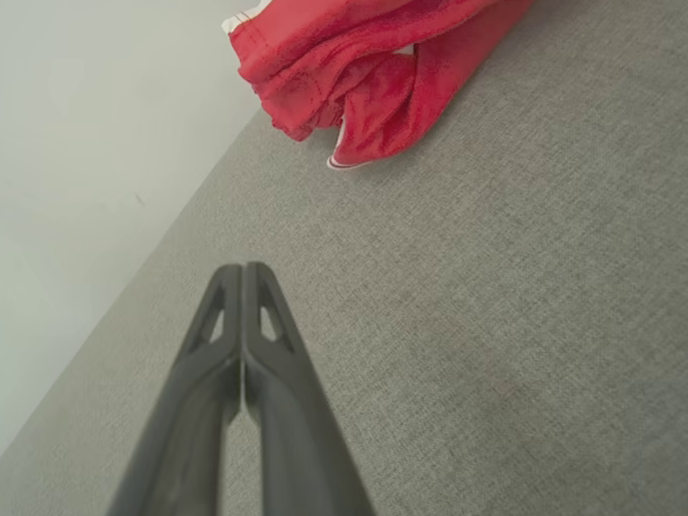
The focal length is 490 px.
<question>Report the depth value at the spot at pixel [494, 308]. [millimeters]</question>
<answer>approximately 186 mm</answer>
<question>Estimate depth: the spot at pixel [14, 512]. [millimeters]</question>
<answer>approximately 376 mm</answer>
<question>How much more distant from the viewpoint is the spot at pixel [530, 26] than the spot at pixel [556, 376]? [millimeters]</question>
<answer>approximately 87 mm</answer>
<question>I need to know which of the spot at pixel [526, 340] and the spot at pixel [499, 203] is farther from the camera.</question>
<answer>the spot at pixel [499, 203]</answer>
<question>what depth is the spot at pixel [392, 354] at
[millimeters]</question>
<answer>approximately 204 mm</answer>
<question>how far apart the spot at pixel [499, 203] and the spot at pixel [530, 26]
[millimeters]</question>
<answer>approximately 101 mm</answer>
